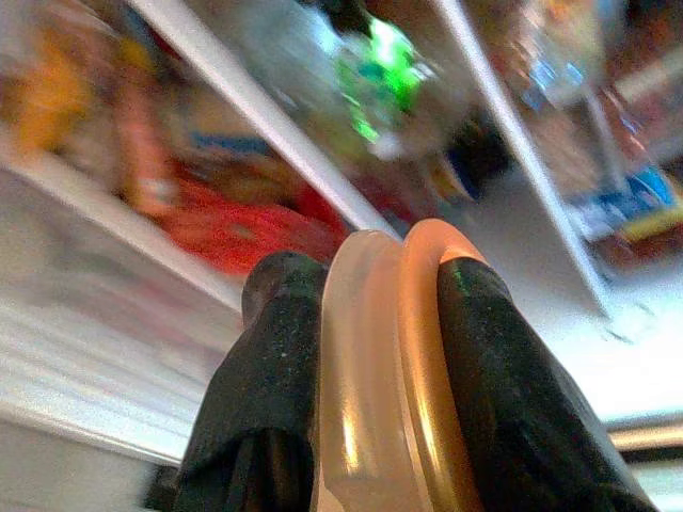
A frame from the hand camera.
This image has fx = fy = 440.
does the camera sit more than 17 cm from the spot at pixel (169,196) Yes
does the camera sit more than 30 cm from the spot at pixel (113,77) Yes
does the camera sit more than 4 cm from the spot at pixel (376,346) Yes
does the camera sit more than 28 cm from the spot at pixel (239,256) Yes
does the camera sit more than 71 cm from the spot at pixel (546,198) No
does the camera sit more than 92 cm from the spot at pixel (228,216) No
